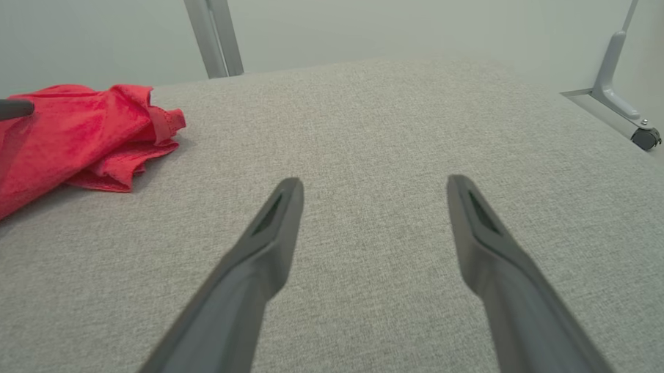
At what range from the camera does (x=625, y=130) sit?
0.88m

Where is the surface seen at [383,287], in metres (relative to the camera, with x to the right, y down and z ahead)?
(0.029, 0.057, 0.208)

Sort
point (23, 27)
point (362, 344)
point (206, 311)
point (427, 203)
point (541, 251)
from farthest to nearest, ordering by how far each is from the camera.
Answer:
point (23, 27)
point (427, 203)
point (541, 251)
point (362, 344)
point (206, 311)

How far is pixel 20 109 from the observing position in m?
0.25

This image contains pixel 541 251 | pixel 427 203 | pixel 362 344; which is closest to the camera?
pixel 362 344

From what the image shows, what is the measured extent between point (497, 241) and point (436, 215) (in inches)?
6.52

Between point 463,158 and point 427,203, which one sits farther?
point 463,158

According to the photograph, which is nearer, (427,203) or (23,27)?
(427,203)

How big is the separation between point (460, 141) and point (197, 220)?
0.21 meters

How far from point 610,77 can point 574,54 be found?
0.481 feet

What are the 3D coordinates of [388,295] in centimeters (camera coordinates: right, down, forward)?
(3.2, 6.0, 20.4)

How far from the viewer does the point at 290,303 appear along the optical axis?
0.674 feet

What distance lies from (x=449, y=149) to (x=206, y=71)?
2.042 ft

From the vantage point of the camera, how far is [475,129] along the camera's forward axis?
1.044 ft

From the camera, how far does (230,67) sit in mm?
767

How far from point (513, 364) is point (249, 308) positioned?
50mm

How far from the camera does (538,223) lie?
23.3 centimetres

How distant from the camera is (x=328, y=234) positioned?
23.7cm

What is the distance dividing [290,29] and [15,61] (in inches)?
20.23

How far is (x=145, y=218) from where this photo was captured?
0.839 feet

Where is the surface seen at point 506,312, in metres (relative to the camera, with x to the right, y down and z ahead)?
(0.034, 0.024, 0.069)

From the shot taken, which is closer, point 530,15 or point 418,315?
point 418,315

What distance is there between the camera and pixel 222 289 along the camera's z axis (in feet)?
0.24
